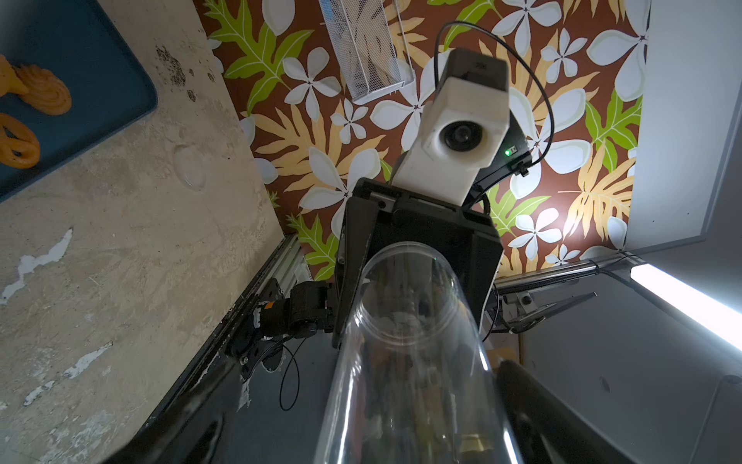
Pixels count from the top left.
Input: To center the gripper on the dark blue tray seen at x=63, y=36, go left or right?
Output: left
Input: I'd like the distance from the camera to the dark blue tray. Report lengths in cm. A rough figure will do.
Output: 28 centimeters
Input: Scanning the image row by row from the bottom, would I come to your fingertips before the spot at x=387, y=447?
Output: no
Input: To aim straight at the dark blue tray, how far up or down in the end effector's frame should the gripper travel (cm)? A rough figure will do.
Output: up: 14 centimeters
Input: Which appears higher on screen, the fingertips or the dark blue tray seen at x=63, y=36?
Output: the dark blue tray seen at x=63, y=36
